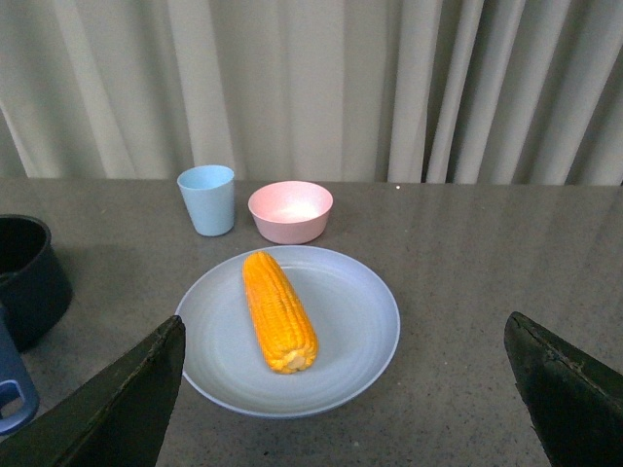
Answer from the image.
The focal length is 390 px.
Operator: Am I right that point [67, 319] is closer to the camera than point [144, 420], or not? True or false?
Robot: false
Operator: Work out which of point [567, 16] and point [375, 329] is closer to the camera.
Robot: Point [375, 329] is the nearer one.
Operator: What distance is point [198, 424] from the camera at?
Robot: It's roughly 324 mm from the lens.
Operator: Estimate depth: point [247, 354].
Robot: The depth is 378 mm.
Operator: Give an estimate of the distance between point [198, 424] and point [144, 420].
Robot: approx 279 mm
